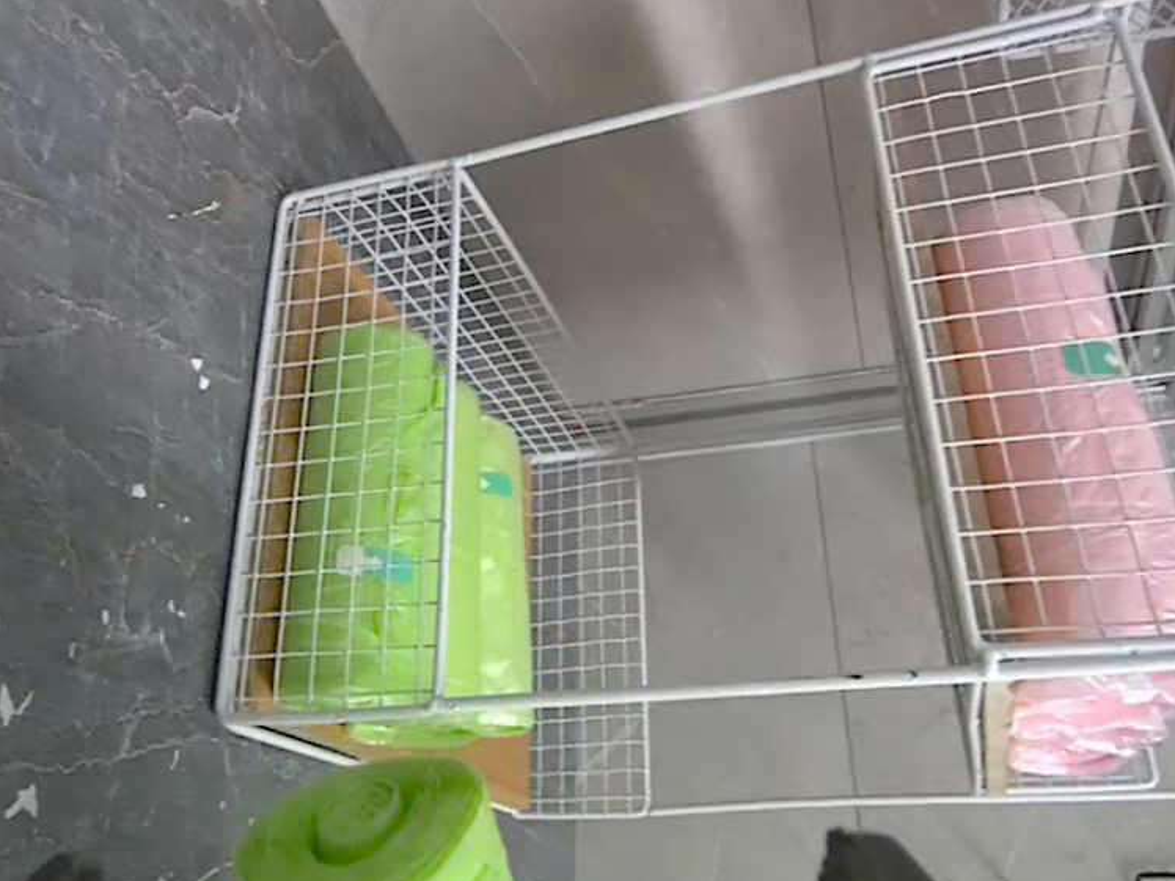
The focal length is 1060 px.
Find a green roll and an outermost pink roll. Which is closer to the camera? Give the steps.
Green roll: pixel (365, 561), depth ≈ 36.9 cm
Outermost pink roll: pixel (1097, 553), depth ≈ 28.4 cm
Compare the depths: 28.4 < 36.9
Closer to the camera: outermost pink roll
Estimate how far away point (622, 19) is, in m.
0.56
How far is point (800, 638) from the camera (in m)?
0.77
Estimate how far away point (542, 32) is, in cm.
56.4
